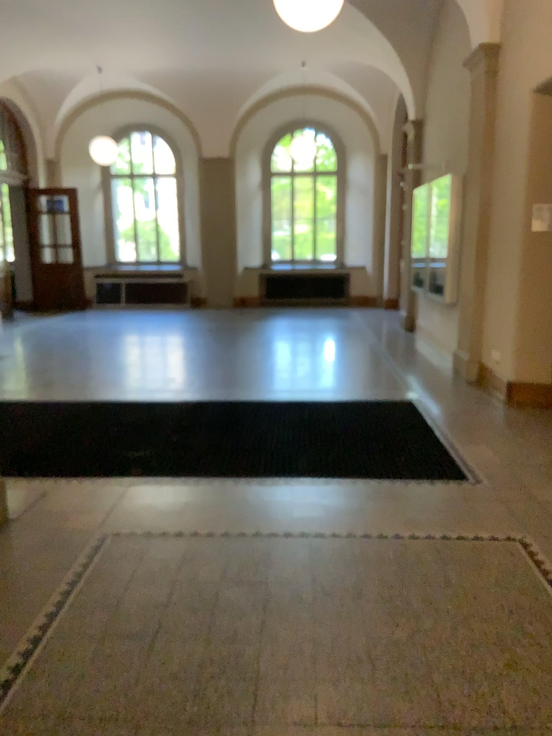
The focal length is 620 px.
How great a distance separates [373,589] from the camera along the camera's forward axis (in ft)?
8.71

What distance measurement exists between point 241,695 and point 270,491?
1.67 meters

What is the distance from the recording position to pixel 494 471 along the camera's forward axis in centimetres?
396

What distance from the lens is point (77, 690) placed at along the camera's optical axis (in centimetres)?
208

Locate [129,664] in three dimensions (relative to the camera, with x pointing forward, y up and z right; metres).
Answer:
(2.20, -1.07, -0.51)

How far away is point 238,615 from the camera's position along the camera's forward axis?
2480 millimetres

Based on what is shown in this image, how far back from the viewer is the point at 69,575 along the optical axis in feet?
9.15

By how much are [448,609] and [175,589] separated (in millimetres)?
1133

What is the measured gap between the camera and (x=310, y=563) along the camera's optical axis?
2.87 metres

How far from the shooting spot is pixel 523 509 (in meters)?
3.42

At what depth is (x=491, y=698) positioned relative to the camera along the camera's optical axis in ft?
6.64

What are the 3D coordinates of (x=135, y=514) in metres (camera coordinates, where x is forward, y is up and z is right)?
(3.40, -0.84, -0.76)

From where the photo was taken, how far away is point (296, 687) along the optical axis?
2088mm

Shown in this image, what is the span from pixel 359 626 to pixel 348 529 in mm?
818

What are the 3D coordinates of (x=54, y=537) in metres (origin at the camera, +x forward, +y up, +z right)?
(3.14, -0.89, -1.11)
